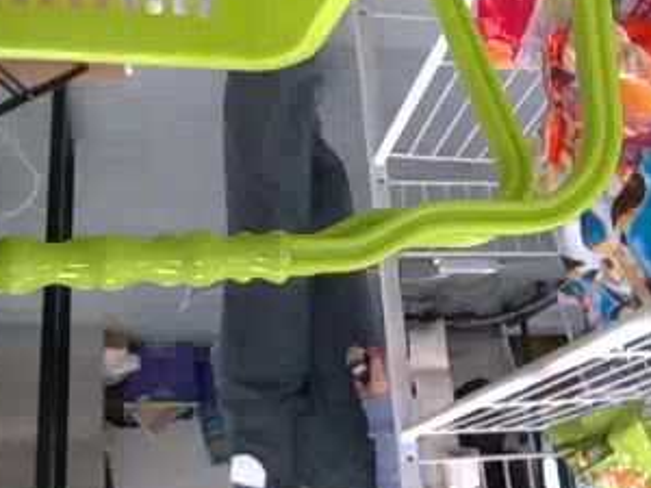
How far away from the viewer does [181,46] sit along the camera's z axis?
366 mm

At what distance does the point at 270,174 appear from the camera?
4.977 ft

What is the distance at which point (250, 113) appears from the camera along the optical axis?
1.517 m

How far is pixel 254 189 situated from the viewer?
1.528 meters

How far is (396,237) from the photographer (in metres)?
0.200

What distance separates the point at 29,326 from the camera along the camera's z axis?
420.6 centimetres
